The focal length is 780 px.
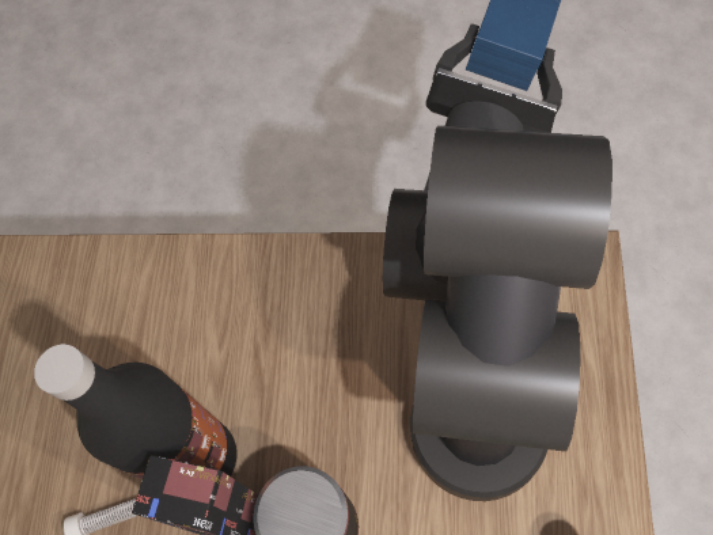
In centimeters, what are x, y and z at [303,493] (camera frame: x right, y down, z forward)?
(-4.1, 17.6, 60.8)

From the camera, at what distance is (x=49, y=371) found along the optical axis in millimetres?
462

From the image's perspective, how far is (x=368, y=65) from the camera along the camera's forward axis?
1904mm

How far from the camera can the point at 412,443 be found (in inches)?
28.08

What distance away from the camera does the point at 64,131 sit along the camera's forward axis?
190.7 centimetres

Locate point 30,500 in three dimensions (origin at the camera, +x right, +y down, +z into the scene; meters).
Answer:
(-0.307, 0.220, 0.735)

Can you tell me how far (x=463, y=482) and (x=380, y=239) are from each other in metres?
0.264

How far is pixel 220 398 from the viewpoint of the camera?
0.758m

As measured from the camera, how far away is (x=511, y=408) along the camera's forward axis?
495mm

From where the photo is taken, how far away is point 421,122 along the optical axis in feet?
5.986

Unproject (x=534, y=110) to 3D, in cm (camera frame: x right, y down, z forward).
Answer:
(16.6, -14.6, 72.0)

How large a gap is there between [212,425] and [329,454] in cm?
12.5

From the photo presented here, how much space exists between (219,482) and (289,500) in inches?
3.62

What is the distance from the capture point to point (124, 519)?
0.707 metres

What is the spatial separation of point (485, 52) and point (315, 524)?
458 millimetres

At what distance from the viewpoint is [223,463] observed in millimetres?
694
